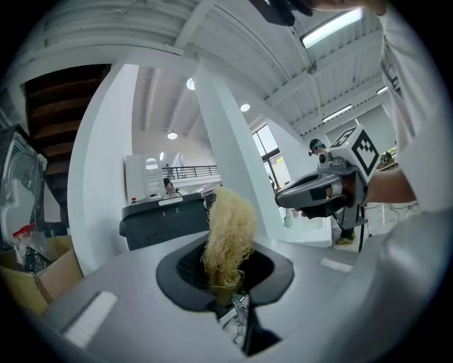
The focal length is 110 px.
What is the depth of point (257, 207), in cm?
53.5
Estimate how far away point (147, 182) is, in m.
1.378
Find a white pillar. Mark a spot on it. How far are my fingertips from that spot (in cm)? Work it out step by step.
Where the fingertips would meet: pixel (231, 228), depth ≈ 11.0 cm
White pillar: pixel (239, 162), depth ≈ 59.0 cm
Ahead = object depth - fingertip depth = 59.0 - 11.0 = 48.0 cm
Right of the fingertips ≈ 8.0 cm
Down from the fingertips ≈ -15.3 cm
Straight-line distance = √(ahead² + right² + down²) = √(48.0² + 8.0² + (-15.3)²) = 51.0 cm
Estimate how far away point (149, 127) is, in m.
4.145
